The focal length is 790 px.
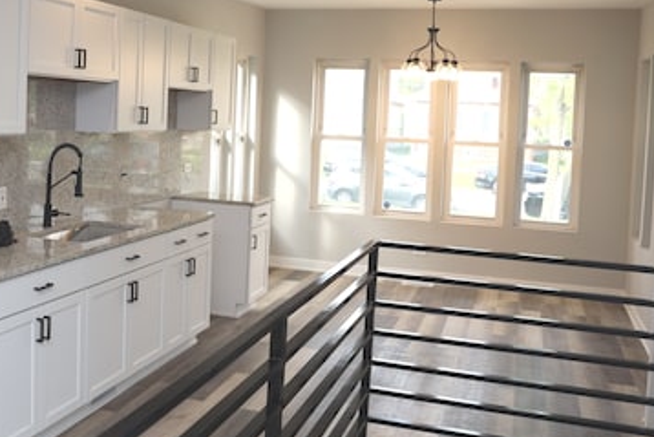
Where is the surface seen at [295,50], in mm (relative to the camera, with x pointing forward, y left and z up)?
(7917, 325, 1707)

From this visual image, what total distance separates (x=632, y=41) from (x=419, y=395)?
16.1 feet

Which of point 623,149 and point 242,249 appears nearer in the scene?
point 242,249

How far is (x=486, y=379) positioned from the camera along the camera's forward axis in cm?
349

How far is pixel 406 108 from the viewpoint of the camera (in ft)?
25.8

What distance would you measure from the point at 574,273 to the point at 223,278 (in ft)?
11.3

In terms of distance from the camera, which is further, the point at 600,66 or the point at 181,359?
the point at 600,66

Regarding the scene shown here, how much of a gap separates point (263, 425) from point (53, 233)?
273cm

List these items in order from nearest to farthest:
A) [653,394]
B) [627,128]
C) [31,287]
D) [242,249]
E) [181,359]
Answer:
1. [31,287]
2. [653,394]
3. [181,359]
4. [242,249]
5. [627,128]

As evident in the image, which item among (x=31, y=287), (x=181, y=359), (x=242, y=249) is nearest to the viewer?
(x=31, y=287)

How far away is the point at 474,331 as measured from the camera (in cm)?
625

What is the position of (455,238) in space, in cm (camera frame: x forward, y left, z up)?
(779, -122, -18)

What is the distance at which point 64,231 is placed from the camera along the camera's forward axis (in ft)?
14.7

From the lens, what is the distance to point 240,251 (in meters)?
6.00

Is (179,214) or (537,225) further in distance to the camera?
(537,225)

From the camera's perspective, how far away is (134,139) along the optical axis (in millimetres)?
5502

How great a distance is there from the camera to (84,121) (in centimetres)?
469

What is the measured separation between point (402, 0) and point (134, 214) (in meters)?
3.29

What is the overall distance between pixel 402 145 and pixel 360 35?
1.16 meters

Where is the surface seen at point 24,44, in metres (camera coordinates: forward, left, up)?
(3.72, 1.50, 0.86)

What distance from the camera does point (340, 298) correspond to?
2.63m

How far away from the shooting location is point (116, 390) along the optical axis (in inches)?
170

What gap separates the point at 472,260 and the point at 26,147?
15.7ft
